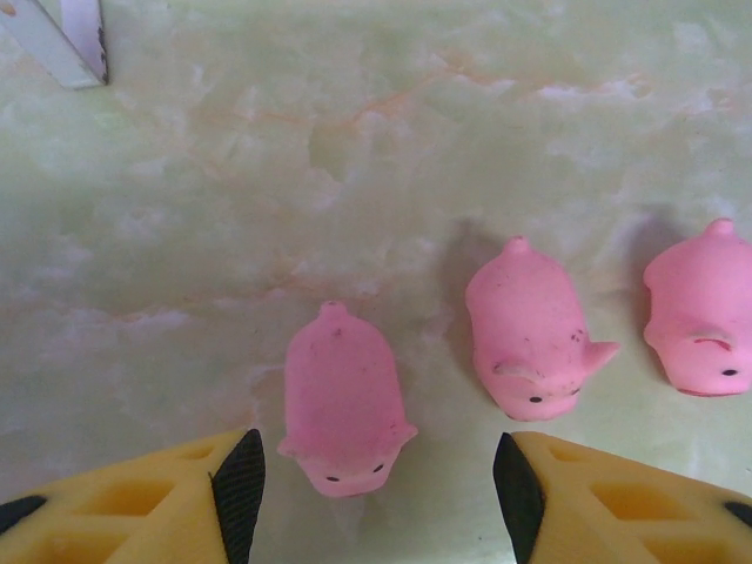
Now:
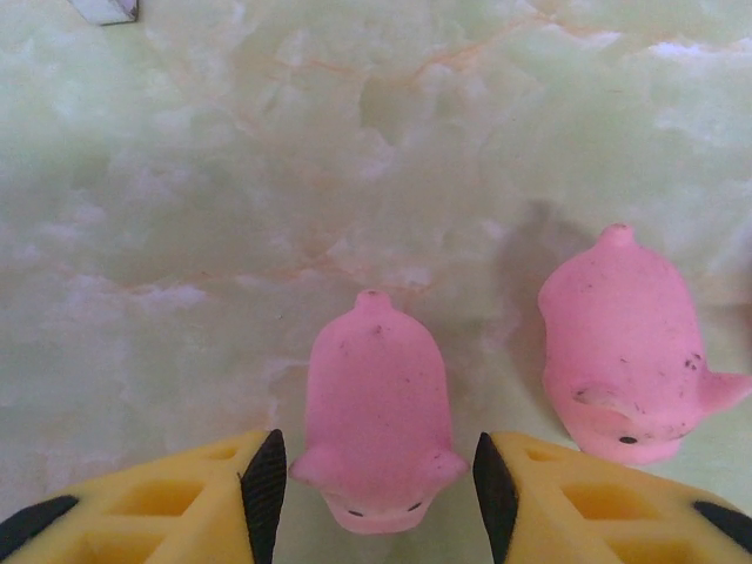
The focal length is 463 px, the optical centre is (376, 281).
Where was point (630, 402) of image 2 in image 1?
[533, 370]
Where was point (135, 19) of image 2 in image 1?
[106, 83]
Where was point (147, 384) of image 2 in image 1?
[143, 398]
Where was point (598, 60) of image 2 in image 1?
[499, 102]
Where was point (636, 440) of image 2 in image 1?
[541, 398]
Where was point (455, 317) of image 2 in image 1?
[400, 319]
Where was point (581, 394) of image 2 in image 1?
[497, 367]
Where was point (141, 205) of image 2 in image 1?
[125, 244]
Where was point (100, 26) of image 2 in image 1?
[74, 90]
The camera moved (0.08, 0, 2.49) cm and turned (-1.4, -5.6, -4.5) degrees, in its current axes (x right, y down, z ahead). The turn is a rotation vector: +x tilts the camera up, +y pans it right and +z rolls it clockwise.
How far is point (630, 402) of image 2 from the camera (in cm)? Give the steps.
Match in image 1: (533, 370)
Lens distortion: small
Without the rotation = (533, 370) rotated by (1.4, 5.6, 4.5) degrees = (577, 376)
Parallax in x = 577 - 630 = -53 px
Pixels from centre = 577 - 376 = 201 px
Depth = (focal length * move right - pixels from centre * move ahead) / parallax = (463 * 0.08 - 201 * 2.49) / (-53) = (37.04 - 500.49) / (-53) = -463.45 / (-53) = 8.7 cm
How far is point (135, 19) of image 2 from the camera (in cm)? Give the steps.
Match in image 1: (106, 83)
Lens distortion: small
Without the rotation = (106, 83) rotated by (1.4, 5.6, 4.5) degrees = (177, 61)
Parallax in x = 177 - 135 = 42 px
Pixels from centre = 177 - 376 = -199 px
Depth = (focal length * move right - pixels from centre * move ahead) / parallax = (463 * 0.08 - (-199) * 2.49) / 42 = (37.04 - (-495.51)) / 42 = 532.55 / 42 = 12.7 cm
